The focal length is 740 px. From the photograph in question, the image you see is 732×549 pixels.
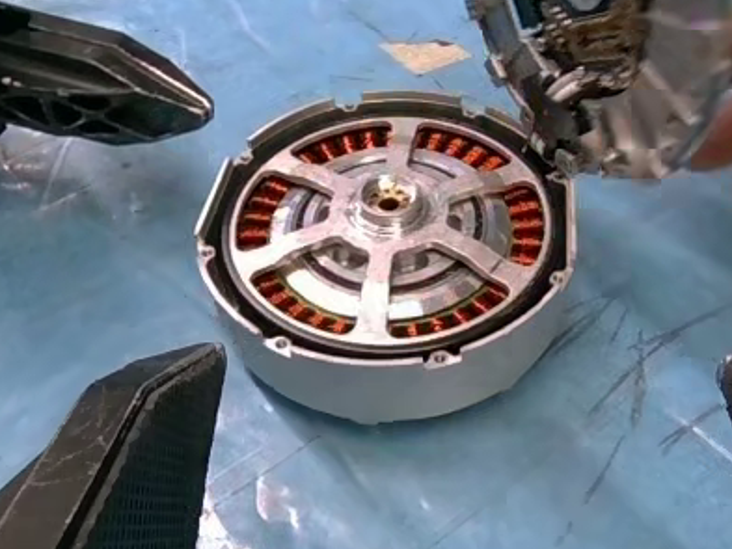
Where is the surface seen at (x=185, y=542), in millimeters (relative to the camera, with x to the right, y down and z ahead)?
(-21, 31, 85)

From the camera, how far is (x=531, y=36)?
181 mm

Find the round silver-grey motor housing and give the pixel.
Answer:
[397,376]

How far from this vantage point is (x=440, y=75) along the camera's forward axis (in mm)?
275

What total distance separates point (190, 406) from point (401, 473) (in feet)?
0.303

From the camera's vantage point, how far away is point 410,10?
1.006 feet

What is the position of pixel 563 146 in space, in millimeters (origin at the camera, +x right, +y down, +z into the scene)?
(49, -32, 184)

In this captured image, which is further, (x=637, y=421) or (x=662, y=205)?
(x=662, y=205)

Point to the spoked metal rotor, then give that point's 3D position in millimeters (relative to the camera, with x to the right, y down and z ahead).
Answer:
(388,241), at (5, -8, 182)

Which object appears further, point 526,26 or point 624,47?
point 526,26

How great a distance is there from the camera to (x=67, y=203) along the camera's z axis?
0.242m

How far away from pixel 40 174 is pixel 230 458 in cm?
13.4

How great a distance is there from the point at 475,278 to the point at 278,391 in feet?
0.178

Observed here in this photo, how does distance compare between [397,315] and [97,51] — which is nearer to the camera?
[397,315]

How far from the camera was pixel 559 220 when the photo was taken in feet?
0.593

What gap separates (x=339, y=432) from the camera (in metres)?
0.180

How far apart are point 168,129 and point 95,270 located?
0.049 meters

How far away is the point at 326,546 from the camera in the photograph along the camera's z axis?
0.161 metres

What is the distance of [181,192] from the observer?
9.53 inches
